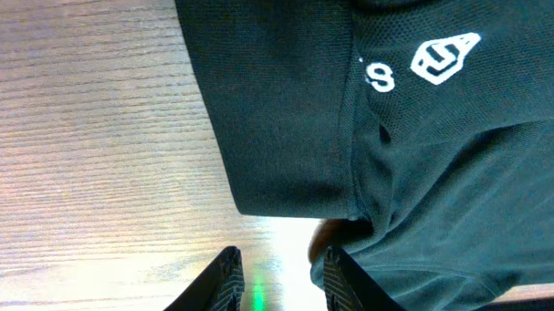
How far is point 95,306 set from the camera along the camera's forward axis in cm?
27.6

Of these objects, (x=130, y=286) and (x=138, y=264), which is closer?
(x=138, y=264)

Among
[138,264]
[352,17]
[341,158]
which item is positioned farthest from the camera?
[138,264]

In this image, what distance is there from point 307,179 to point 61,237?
0.167 meters

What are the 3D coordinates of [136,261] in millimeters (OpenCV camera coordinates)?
(-105, 79, 223)

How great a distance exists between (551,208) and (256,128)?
0.732ft

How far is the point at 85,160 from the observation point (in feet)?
0.492

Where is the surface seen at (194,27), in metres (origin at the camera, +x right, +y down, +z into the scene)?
(-0.029, -0.045, 0.104)

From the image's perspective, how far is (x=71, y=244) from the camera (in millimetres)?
202

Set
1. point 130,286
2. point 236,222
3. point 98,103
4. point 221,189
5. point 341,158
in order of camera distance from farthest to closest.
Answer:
1. point 130,286
2. point 236,222
3. point 221,189
4. point 341,158
5. point 98,103

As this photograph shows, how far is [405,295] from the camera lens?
0.935ft

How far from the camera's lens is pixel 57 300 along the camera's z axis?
261 mm

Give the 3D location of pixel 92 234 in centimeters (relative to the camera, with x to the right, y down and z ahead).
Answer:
(-12.0, 5.2, 19.5)

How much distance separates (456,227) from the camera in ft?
0.679

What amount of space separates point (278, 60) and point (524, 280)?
346mm

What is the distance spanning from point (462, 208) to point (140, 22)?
206mm

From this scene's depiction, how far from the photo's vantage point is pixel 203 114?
0.443 feet

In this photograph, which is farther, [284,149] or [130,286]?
[130,286]

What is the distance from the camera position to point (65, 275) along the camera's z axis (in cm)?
23.2

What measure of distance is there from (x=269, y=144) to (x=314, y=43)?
0.179ft

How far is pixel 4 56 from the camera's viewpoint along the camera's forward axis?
112 millimetres

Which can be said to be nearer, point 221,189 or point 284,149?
point 284,149
